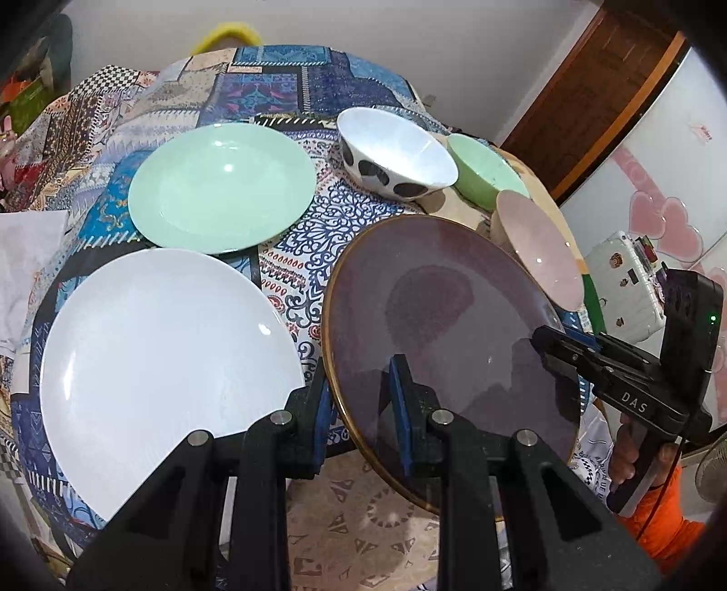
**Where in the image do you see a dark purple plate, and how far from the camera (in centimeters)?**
(450, 328), 16.1 cm

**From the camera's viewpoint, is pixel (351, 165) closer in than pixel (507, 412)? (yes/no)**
No.

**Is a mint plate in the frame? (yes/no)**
Yes.

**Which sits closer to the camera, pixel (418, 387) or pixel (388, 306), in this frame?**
Pixel (418, 387).

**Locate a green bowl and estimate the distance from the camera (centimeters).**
(486, 171), 38.2 cm

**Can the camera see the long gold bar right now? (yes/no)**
No.

